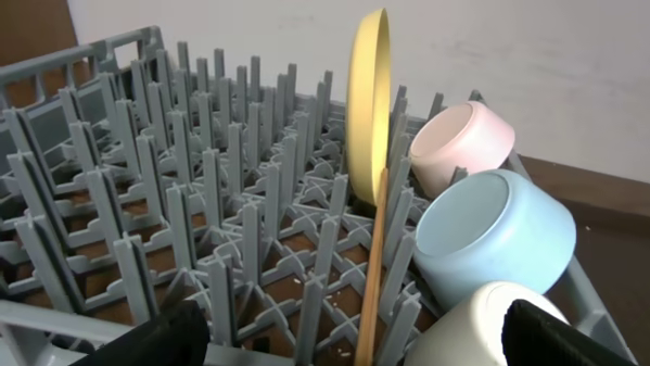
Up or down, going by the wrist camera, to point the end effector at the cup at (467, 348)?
down
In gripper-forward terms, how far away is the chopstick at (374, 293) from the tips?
approximately 14 cm
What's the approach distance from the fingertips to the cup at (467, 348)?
approximately 5 cm
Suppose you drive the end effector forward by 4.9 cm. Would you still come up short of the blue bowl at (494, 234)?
yes
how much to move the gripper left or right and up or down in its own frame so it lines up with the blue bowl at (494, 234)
right by 9 cm, down by 5 cm
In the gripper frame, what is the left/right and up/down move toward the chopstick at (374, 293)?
right by 2 cm, down by 11 cm
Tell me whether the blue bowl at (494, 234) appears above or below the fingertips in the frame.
above
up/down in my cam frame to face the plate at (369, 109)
up
